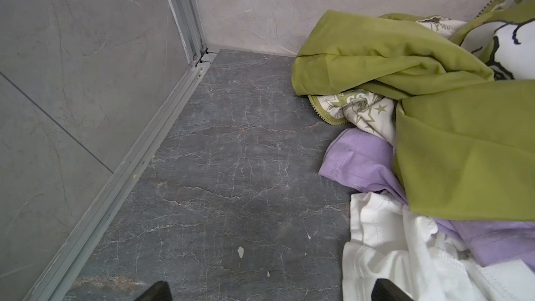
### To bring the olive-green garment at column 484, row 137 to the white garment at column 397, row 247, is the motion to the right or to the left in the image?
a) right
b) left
b

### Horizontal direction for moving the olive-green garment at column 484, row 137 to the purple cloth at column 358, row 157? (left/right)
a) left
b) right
a

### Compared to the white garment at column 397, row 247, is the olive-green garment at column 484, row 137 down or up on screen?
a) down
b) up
b

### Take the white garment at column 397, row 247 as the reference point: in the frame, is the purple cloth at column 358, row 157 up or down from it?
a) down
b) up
b

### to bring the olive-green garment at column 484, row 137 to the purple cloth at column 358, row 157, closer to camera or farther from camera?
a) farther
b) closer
a

